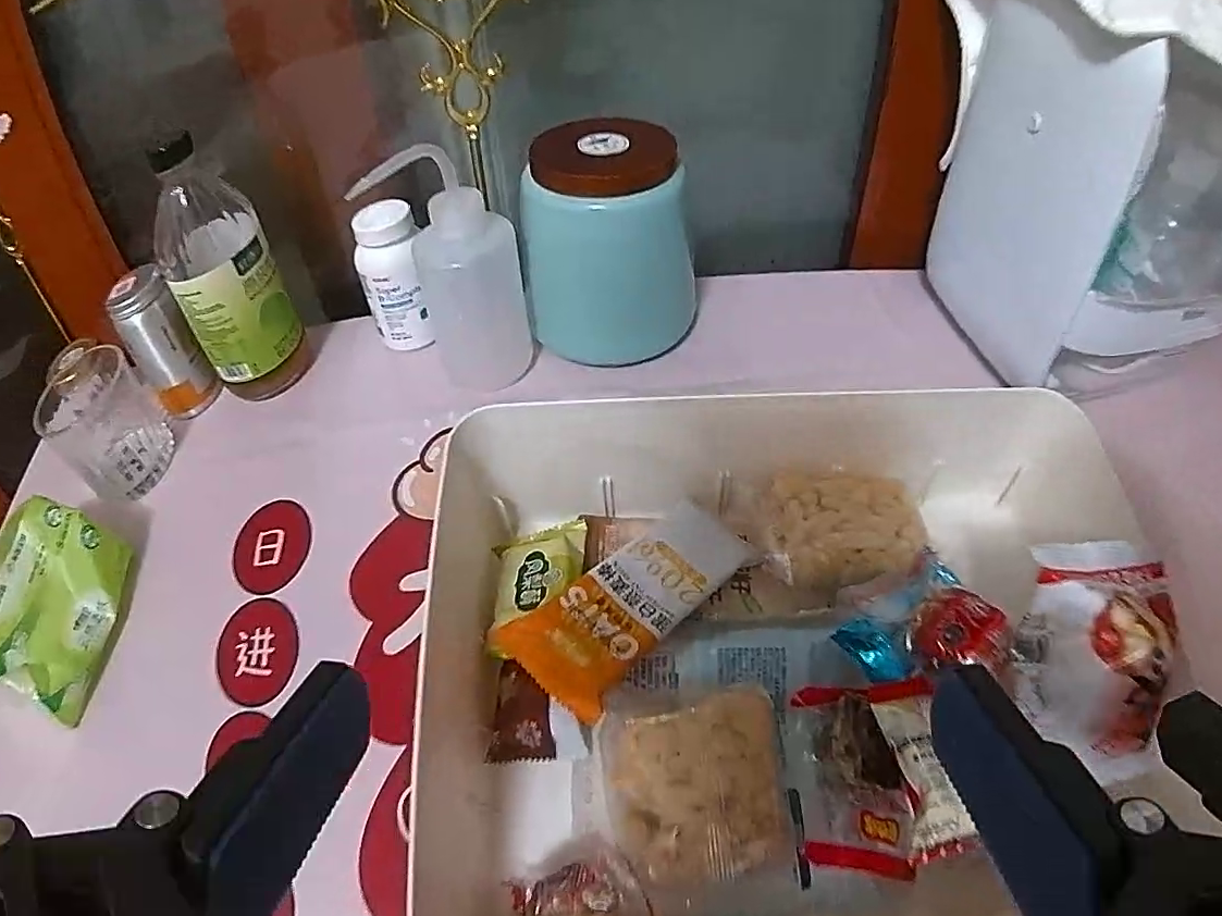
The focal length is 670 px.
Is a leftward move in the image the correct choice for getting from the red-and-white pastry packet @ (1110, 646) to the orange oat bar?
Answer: Yes.
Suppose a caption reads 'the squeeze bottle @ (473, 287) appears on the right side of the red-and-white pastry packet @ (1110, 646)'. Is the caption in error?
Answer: Yes.
